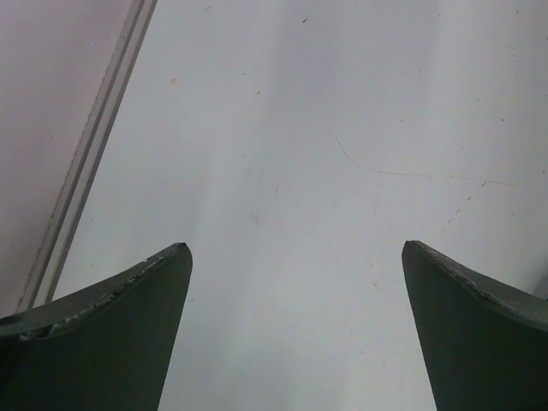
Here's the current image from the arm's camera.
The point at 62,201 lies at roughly 417 millimeters from the camera.
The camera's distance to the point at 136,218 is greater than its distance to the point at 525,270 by 68 millimeters.
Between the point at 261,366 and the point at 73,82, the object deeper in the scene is the point at 73,82.
